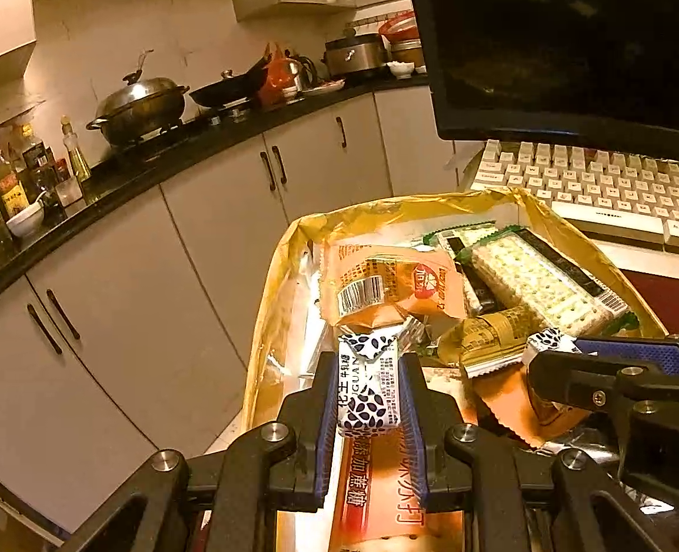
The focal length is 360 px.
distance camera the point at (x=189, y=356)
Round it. 92 cm.
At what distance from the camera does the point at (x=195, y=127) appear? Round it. 107 cm.
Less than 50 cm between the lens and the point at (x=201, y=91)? No.
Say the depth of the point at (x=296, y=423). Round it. 9 cm.
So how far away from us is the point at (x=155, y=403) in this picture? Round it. 83 cm.
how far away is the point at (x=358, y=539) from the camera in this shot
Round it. 10 cm.
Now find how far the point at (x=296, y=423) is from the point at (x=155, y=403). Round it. 93 cm.
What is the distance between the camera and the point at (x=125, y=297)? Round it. 74 cm.
